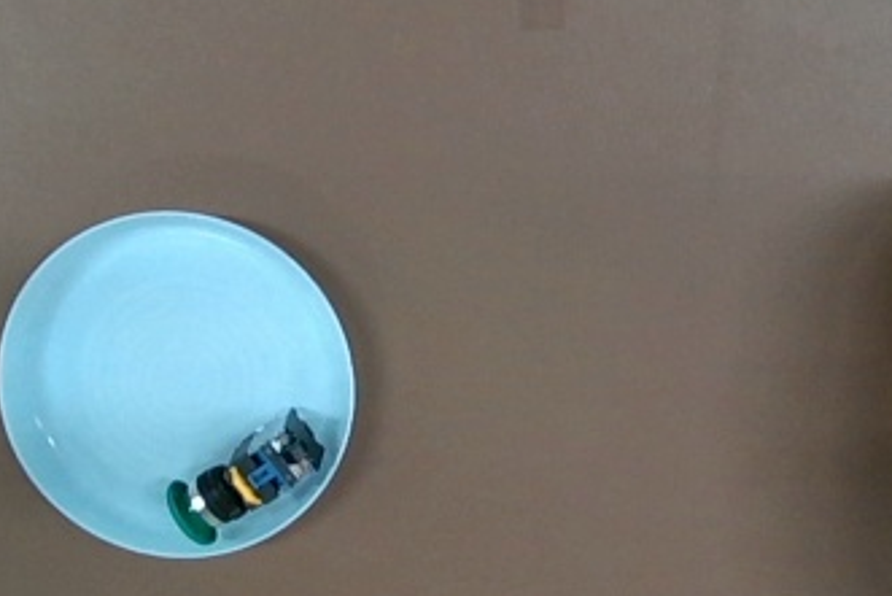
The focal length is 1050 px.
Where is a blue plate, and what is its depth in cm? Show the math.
Location: (168, 330)
Opposite edges: (176, 214), (176, 556)
Span in pixels = 556 - 214 = 342 px
Physical span ≈ 18.2 cm
Depth = focal length * physical span / span in pixels = 1050 * 18.2 / 342 = 55.9 cm
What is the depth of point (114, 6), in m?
0.526
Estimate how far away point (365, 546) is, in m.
0.575
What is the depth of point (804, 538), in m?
0.574
